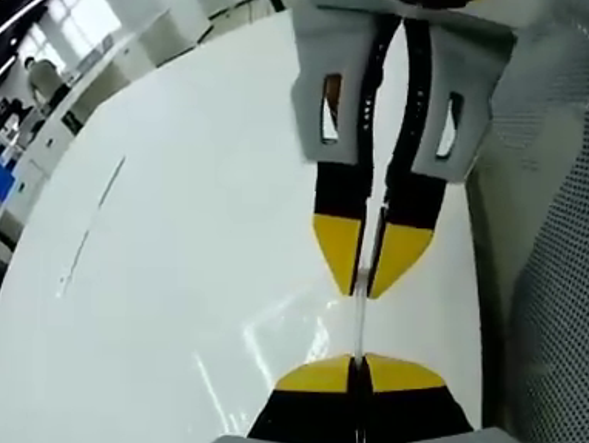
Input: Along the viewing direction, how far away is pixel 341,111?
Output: Its depth is about 11cm.
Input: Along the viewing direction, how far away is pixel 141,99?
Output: Its depth is about 79cm.
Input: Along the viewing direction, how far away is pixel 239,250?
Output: Its depth is about 31cm.
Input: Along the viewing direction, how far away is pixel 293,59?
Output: Its depth is about 49cm.
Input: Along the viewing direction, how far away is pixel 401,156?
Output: Its depth is about 12cm.
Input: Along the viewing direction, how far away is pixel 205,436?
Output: Its depth is about 22cm.
